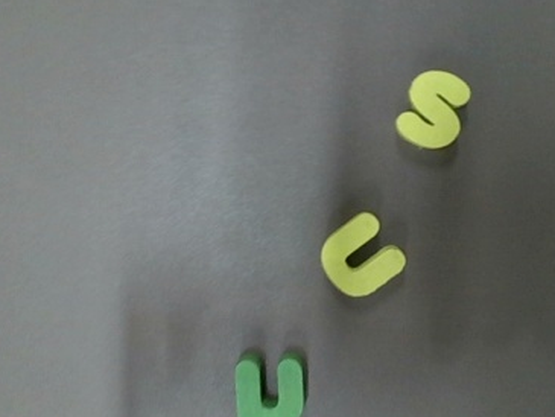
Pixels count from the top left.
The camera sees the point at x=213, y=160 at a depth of 205 millimetres.
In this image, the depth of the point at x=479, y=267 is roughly 198 millimetres.
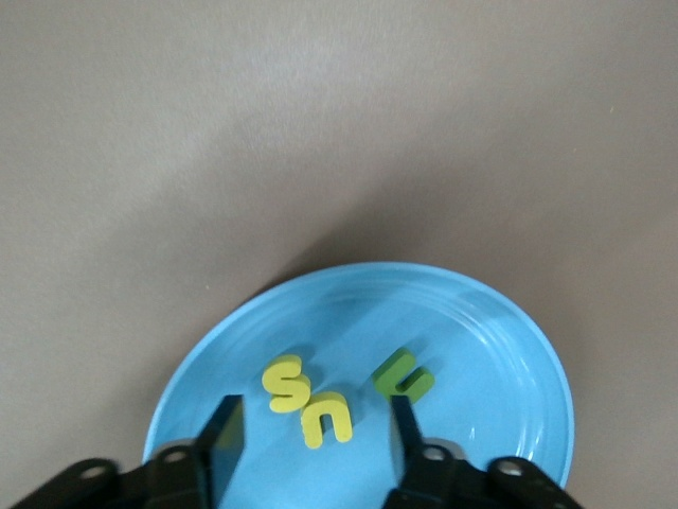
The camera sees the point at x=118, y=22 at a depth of 158 millimetres.
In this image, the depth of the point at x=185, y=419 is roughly 178 millimetres.
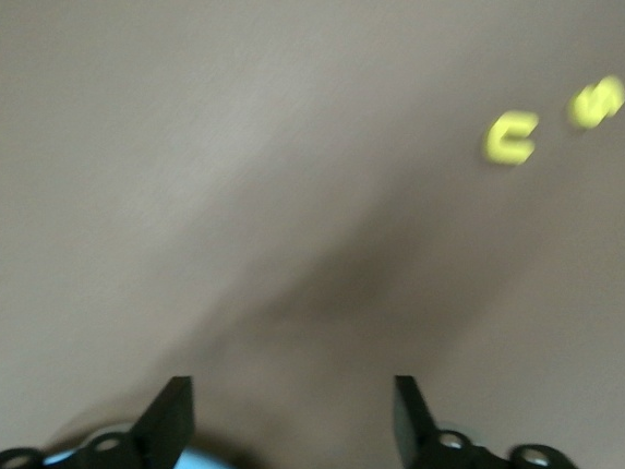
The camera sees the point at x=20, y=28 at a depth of 212 millimetres.
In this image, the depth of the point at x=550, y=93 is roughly 233 millimetres.
